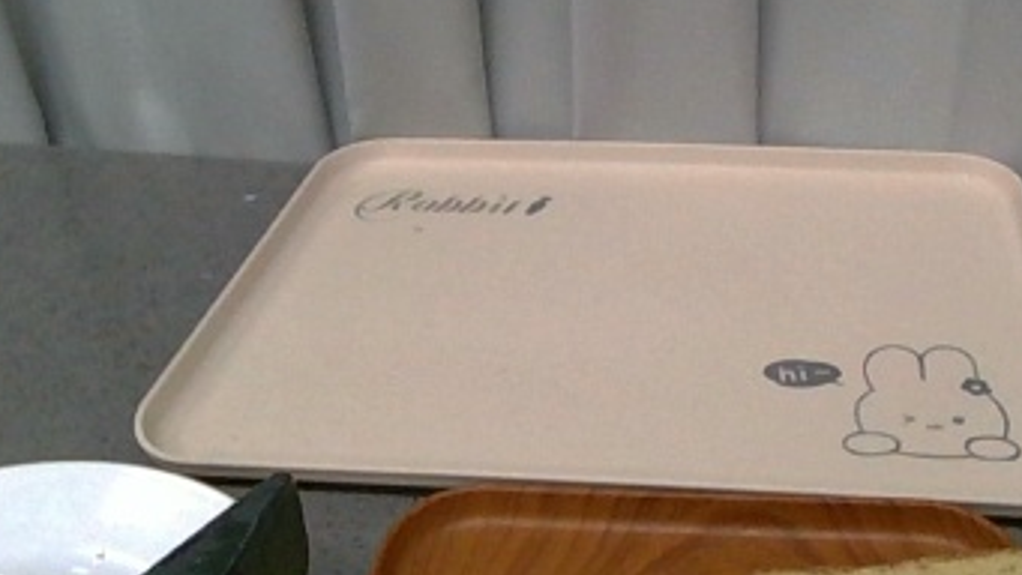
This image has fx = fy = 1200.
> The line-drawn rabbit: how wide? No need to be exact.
Approx. 6 cm.
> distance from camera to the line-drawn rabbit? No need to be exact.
Approx. 49 cm.
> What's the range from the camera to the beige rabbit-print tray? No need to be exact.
Approx. 55 cm.
